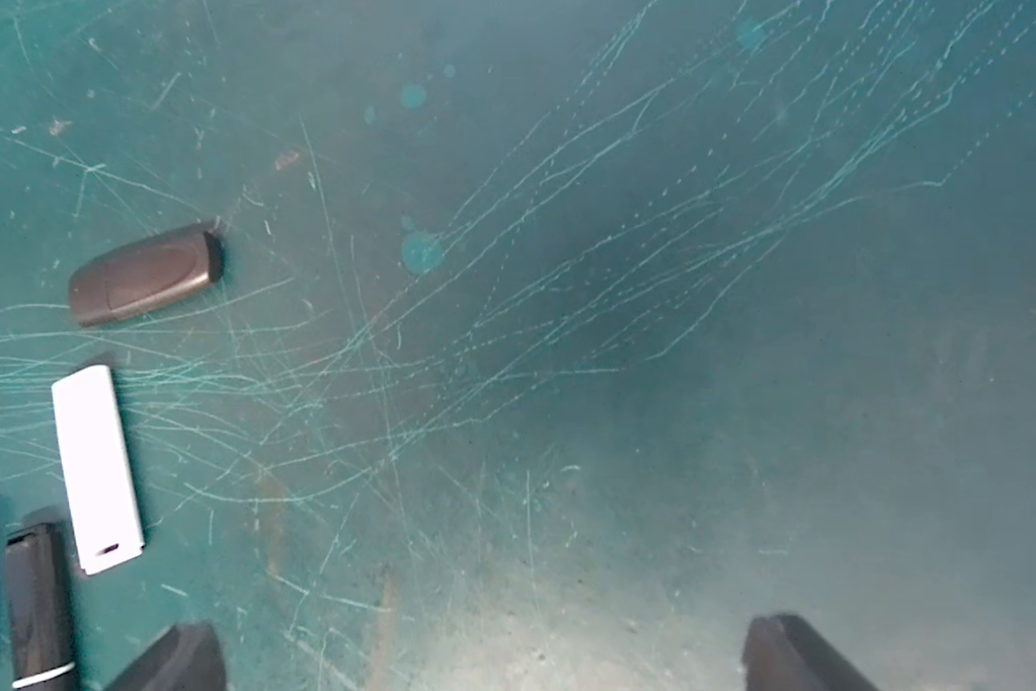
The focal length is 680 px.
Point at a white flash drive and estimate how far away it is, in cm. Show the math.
Position in the image: (107, 533)
Endpoints: (77, 372), (113, 565)
Size in pixels = √((113 - 77)² + (565 - 372)²) = 196 px
Actual size ≈ 5.9 cm
Distance from the camera = focal length · actual size / size in pixels = 680 · 5.9 / 196 = 20.5 cm
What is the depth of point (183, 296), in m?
0.221
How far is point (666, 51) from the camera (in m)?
0.200
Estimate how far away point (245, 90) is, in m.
0.234
